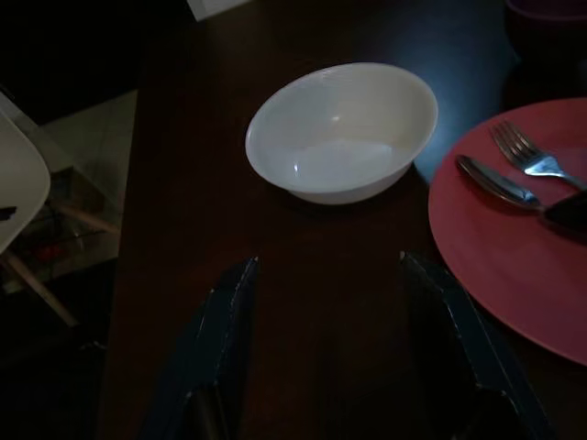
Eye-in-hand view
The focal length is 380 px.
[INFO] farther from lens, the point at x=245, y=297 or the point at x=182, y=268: The point at x=182, y=268
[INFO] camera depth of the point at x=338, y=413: 215 mm
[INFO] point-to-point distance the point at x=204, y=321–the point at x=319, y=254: 207 mm
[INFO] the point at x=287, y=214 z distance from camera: 310 mm
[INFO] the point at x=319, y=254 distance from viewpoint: 279 mm
